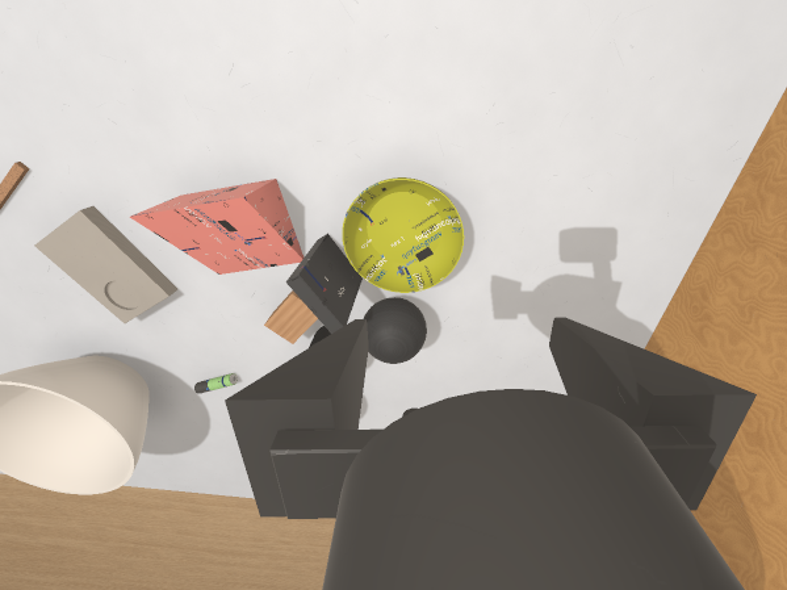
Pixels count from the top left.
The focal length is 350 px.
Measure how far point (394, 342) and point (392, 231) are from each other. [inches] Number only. 4.1
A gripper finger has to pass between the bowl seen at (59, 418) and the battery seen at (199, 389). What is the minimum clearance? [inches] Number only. 2.1
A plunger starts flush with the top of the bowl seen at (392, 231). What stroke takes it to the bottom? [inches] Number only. 1.1
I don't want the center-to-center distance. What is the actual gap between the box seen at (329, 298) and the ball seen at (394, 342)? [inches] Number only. 0.8
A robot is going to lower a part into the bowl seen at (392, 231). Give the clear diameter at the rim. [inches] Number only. 4.2
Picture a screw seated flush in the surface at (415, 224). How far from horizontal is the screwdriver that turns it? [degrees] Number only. 90
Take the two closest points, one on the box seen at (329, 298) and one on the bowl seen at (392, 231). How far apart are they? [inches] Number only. 0.5
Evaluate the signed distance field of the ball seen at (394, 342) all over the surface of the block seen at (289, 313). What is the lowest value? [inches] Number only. 1.7
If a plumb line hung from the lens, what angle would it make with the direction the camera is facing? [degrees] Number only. 31
